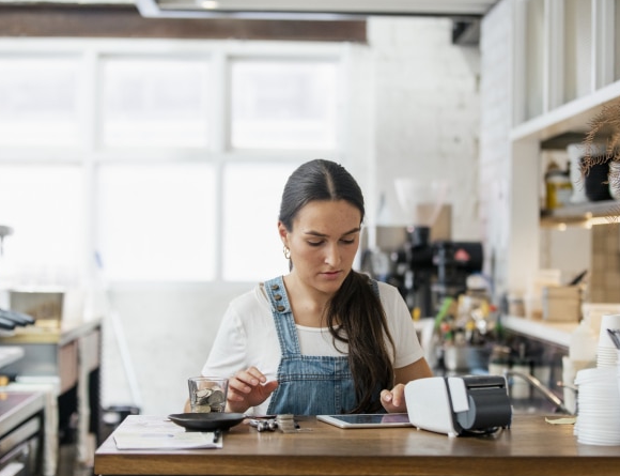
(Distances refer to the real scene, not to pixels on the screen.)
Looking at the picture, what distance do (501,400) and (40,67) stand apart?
19.1ft

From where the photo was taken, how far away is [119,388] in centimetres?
694

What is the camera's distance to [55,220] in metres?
7.10

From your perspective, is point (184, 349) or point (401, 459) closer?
point (401, 459)

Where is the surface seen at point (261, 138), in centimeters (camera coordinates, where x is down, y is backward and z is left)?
(-73, -712, 36)

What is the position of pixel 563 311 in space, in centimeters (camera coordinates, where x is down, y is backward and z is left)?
(34, -445, -117)

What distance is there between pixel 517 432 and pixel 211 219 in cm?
507

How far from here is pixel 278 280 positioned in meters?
2.67

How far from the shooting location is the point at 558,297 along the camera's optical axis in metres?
4.46

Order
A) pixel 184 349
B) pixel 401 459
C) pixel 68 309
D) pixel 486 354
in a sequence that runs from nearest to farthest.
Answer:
pixel 401 459 < pixel 486 354 < pixel 68 309 < pixel 184 349

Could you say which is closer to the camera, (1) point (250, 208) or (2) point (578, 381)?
(2) point (578, 381)

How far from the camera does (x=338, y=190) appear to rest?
253 centimetres

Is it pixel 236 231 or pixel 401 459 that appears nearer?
pixel 401 459

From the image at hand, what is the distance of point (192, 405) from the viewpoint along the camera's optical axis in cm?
223

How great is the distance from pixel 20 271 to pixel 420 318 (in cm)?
295

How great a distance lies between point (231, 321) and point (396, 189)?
4070mm

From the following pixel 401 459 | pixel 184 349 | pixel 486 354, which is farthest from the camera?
pixel 184 349

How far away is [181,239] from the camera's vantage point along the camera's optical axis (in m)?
7.05

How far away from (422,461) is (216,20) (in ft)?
18.2

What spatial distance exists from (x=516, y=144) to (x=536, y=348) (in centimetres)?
111

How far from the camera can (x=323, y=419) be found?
2.29 meters

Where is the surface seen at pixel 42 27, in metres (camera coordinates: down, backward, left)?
(-1.51, -6.91, 1.92)

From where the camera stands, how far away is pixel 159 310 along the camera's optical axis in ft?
22.8
